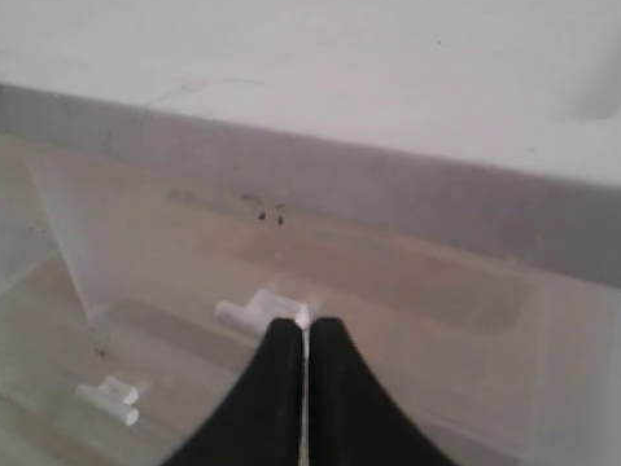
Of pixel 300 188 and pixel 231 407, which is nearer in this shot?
pixel 231 407

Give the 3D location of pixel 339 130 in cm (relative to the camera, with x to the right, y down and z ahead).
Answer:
(0.5, -1.9, 11.9)

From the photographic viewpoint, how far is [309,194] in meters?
0.126

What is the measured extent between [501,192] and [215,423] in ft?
0.186

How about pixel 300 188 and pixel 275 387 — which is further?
pixel 300 188

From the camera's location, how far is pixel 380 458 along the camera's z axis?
74 mm

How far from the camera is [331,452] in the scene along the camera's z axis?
0.254ft

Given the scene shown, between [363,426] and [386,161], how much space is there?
49 millimetres

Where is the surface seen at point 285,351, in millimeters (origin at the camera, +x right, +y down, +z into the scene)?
(-4, 18, 101)

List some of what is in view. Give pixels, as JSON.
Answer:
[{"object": "white lid", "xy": [354, 64]}]

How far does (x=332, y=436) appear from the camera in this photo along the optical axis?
0.080 meters

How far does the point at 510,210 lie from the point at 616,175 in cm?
1.7

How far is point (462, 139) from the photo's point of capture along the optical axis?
11.1 centimetres

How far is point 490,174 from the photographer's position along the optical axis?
10.3cm

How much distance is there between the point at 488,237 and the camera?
4.27 inches

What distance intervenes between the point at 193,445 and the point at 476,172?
0.060m

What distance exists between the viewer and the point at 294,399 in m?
0.091
